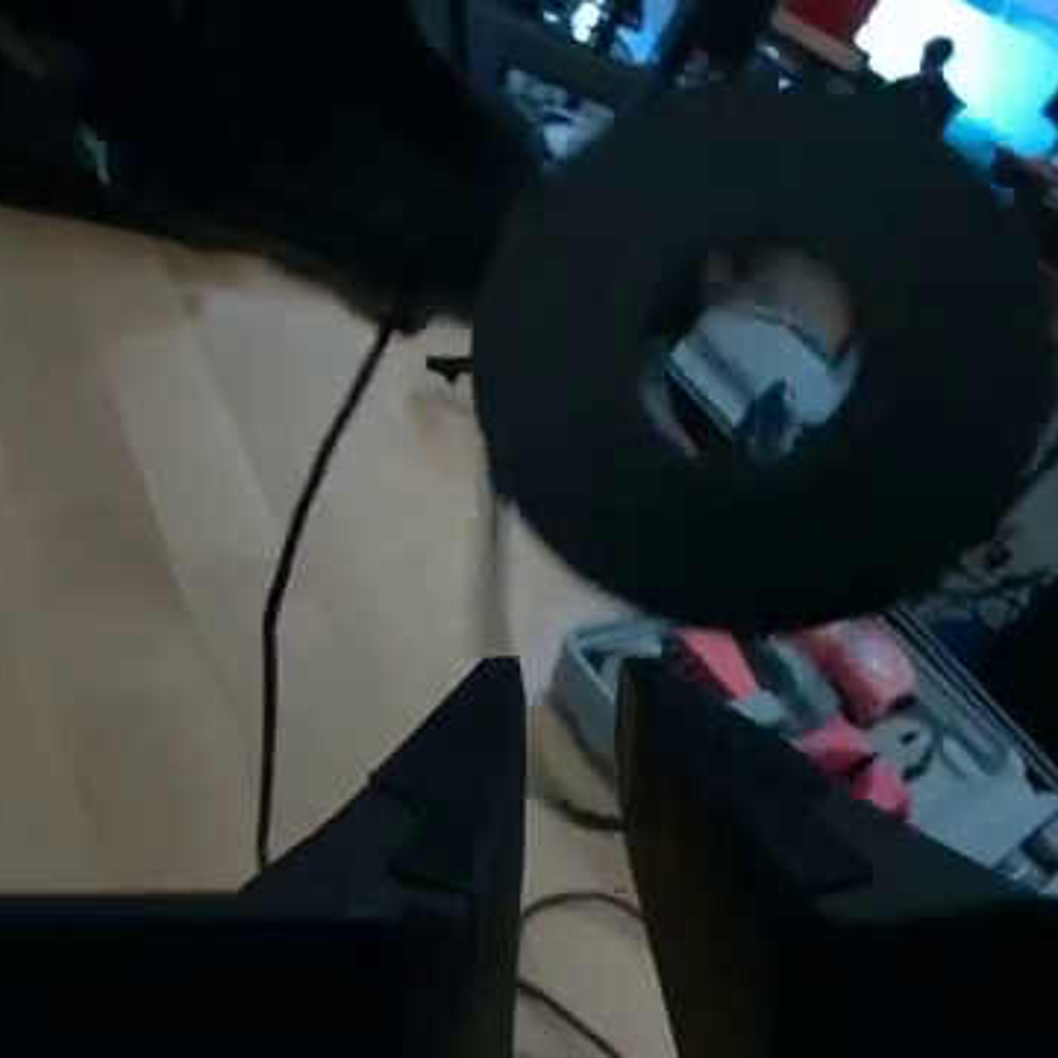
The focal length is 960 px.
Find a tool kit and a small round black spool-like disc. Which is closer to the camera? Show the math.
Tool kit: at (868, 700), depth ≈ 38.6 cm
Small round black spool-like disc: at (745, 545), depth ≈ 10.9 cm
Compare the depths: 10.9 < 38.6
Closer to the camera: small round black spool-like disc
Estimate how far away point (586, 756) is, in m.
0.324
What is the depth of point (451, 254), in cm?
14.1
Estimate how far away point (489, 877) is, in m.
0.062
